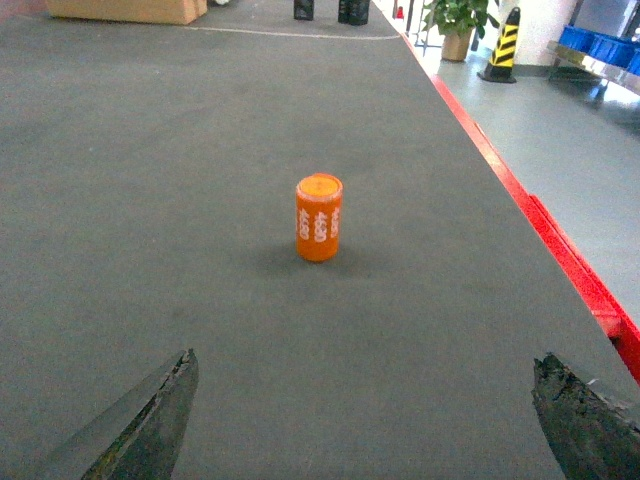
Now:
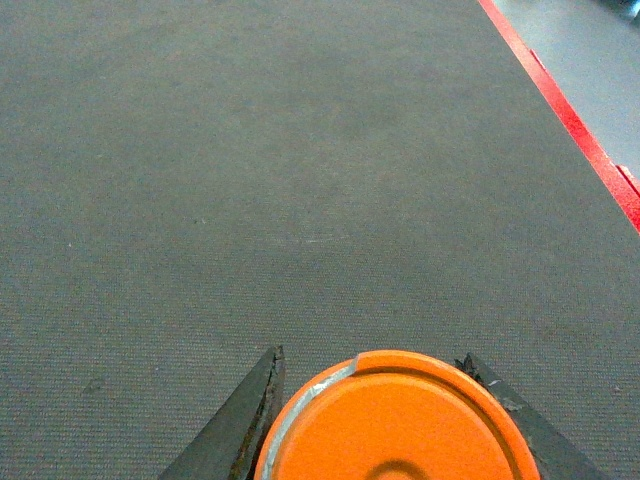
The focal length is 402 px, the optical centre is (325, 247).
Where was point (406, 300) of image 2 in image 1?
[375, 269]
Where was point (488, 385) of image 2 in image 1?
on the gripper
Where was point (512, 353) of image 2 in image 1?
[444, 298]
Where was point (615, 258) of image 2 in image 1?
[519, 247]
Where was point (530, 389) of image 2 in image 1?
[455, 316]
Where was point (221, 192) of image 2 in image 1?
[251, 210]
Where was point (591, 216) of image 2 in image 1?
[505, 223]
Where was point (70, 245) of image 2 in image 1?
[151, 240]
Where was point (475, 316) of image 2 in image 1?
[421, 278]
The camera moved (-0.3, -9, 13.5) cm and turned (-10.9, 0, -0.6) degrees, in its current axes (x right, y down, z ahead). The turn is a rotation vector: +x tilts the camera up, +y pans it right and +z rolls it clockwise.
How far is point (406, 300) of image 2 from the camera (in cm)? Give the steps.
Same point in image 1: (375, 269)
Lens distortion: small
Without the rotation = (375, 269) rotated by (10.9, 0, 0.6) degrees = (376, 193)
Parallax in y = 193 - 300 = -107 px
Pixels from centre = 193 - 247 = -54 px
Depth = (focal length * move down - pixels from centre * move ahead) / parallax = (402 * (-9) - (-54) * 13.5) / (-107) = (-3618 - (-729)) / (-107) = -2889 / (-107) = 27.0 cm
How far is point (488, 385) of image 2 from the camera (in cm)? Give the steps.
Same point in image 1: it moves with the camera, so can't triangulate
Estimated depth ~ 7.6 cm
